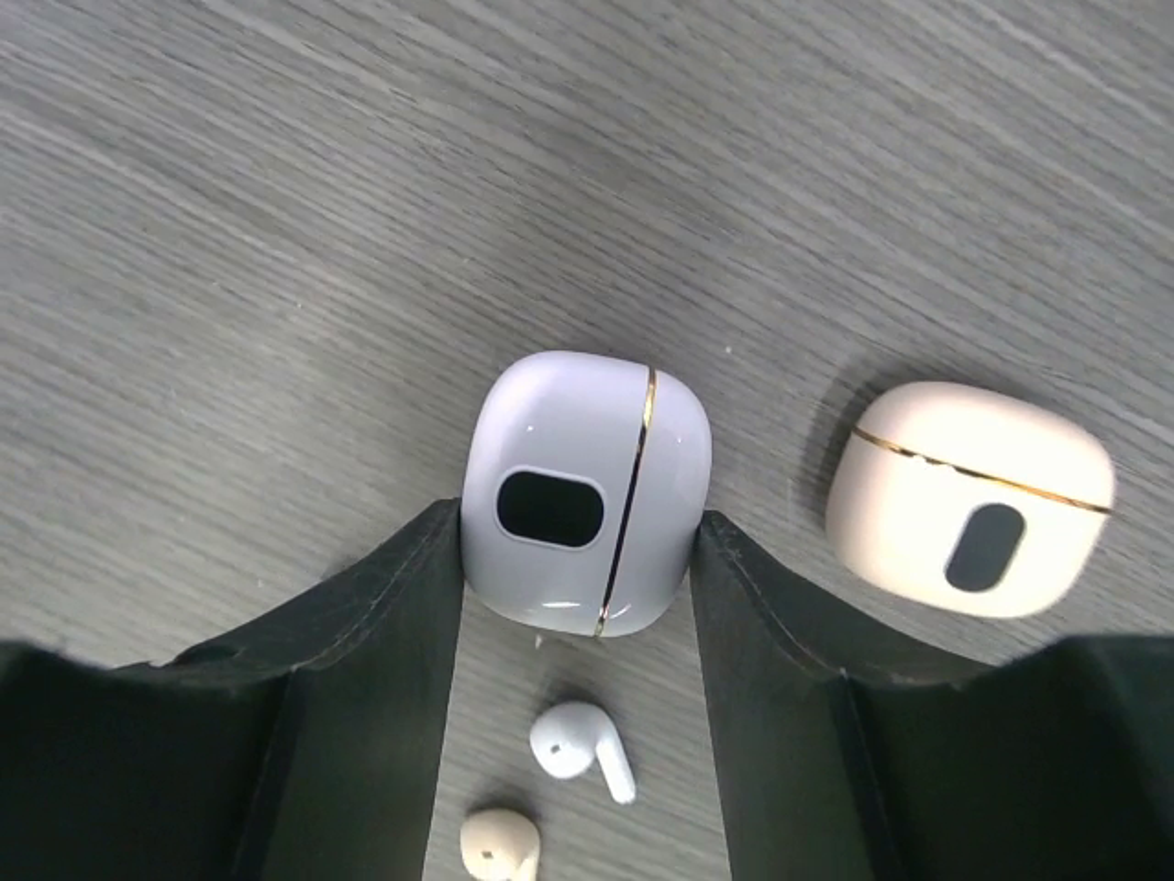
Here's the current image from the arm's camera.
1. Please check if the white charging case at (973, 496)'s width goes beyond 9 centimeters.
no
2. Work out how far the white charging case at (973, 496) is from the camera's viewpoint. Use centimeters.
13.4
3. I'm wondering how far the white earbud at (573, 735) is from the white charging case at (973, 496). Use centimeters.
9.8
